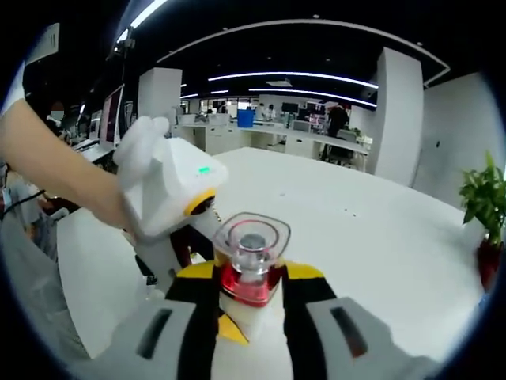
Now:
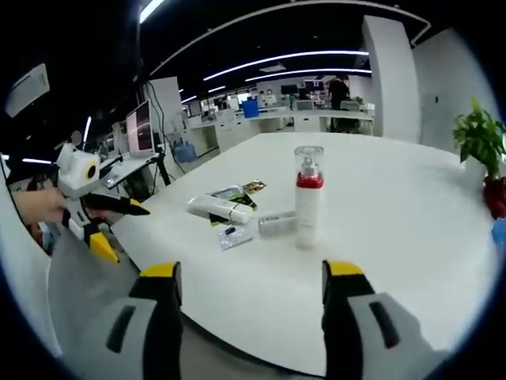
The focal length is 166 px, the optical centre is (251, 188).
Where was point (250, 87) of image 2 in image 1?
[252, 97]
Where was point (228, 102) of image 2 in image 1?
[227, 107]
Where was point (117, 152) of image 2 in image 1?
[97, 134]
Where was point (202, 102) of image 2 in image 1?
[203, 102]
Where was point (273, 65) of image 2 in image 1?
[279, 80]
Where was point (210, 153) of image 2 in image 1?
hidden
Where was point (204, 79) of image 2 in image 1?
[209, 79]
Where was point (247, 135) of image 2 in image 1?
[235, 145]
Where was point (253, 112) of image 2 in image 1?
[247, 123]
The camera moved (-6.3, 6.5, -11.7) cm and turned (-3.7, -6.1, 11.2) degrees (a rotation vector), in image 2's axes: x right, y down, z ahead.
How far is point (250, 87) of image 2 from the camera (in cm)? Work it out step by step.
Match in image 1: (252, 97)
Lens distortion: too large to triangulate
Depth ≈ 494.6 cm
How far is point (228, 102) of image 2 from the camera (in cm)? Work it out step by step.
Match in image 1: (227, 107)
Lens distortion: too large to triangulate
Depth ≈ 496.2 cm
